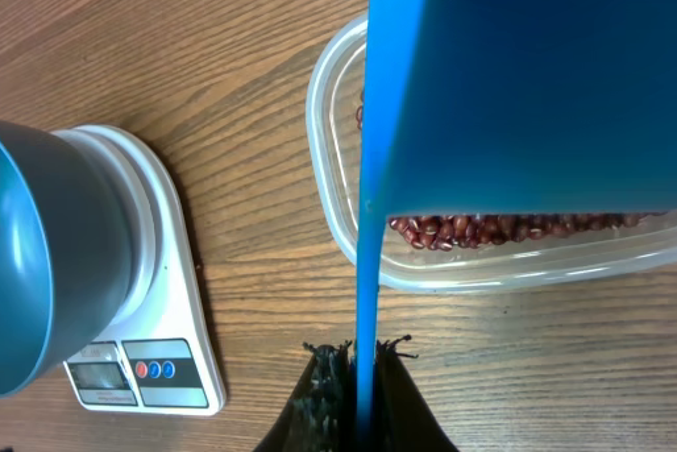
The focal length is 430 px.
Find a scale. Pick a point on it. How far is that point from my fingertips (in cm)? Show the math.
Where the fingertips would meet: pixel (368, 369), depth ≈ 9.5 cm
Scale: pixel (145, 370), depth ≈ 31.6 cm
Ahead = object depth − fingertip depth = 31.6 − 9.5 = 22.1 cm
Right of the fingertips ≈ -16.6 cm
Down from the fingertips ≈ 8.3 cm
Distance = √(ahead² + right² + down²) = √(22.1² + (-16.6)² + 8.3²) = 28.9 cm
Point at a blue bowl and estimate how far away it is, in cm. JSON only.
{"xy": [63, 260], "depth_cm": 21.6}
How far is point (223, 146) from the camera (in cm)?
28.9
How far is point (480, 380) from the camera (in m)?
0.241
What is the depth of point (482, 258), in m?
0.168
